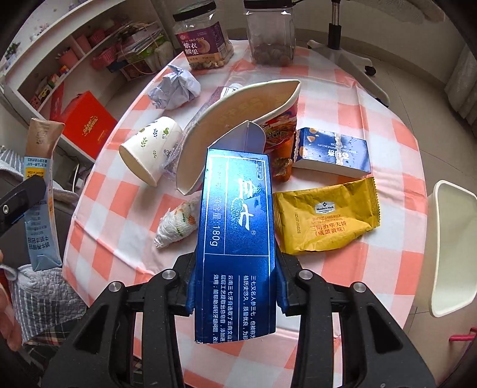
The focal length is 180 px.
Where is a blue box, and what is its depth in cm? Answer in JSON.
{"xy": [235, 286], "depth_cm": 8.2}
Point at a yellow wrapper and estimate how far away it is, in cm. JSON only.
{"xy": [325, 218], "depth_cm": 18.4}
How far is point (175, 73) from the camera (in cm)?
26.4
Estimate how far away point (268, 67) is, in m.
0.307
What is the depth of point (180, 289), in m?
0.071
